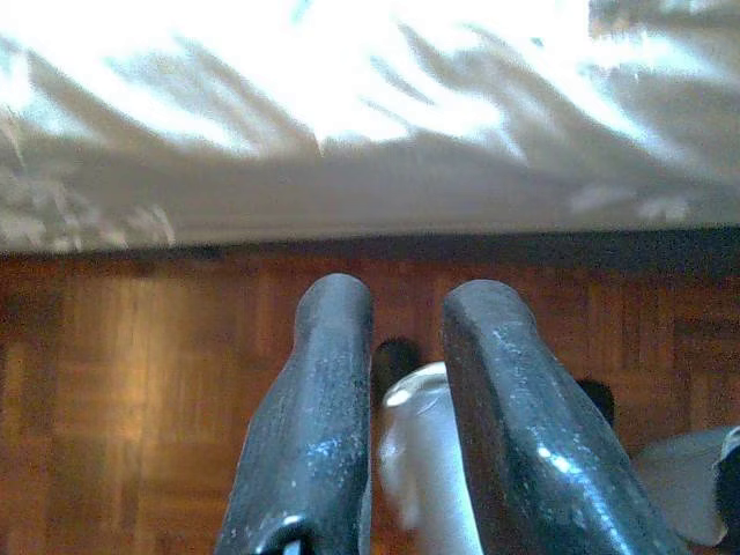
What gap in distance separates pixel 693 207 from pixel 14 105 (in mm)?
428

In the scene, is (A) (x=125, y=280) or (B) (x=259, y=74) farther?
(A) (x=125, y=280)

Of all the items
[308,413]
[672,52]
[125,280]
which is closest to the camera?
[308,413]

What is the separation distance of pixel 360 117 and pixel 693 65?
179mm

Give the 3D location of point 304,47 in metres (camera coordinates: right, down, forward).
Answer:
(-0.039, -0.126, 0.257)

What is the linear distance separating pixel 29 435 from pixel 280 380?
855 millimetres

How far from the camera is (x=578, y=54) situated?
0.249 meters

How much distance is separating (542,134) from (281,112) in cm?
14.8

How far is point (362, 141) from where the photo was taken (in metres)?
0.266

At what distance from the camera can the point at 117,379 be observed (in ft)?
2.329

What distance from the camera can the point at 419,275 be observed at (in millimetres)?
704

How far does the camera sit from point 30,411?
2.352 feet

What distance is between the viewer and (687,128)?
0.260 metres

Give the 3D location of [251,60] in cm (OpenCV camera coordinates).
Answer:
(-6.9, -11.9, 25.7)

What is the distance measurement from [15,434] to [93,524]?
18.3 cm

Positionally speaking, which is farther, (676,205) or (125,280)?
(125,280)

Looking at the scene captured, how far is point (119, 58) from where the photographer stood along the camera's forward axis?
258 mm

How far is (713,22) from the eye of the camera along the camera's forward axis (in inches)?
9.54

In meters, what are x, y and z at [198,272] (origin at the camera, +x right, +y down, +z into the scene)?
(-0.271, -0.007, 0.713)

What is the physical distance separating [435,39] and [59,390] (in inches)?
29.67

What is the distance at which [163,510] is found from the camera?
2.287 ft

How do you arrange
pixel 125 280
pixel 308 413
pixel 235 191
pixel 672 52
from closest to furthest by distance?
pixel 308 413, pixel 672 52, pixel 235 191, pixel 125 280
